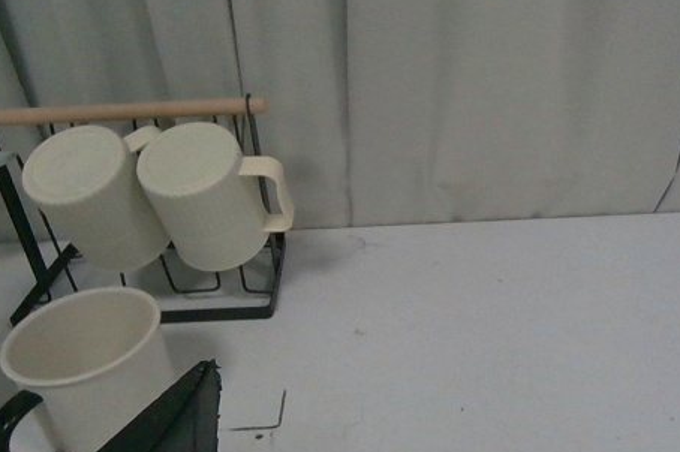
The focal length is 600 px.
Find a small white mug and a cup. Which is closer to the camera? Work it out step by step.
Small white mug: at (81, 181), depth ≈ 42.0 cm
Cup: at (95, 383), depth ≈ 34.4 cm
Comparison: 34.4 < 42.0
Answer: cup
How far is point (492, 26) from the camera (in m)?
0.521
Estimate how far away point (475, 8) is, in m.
0.511
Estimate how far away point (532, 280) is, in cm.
56.9
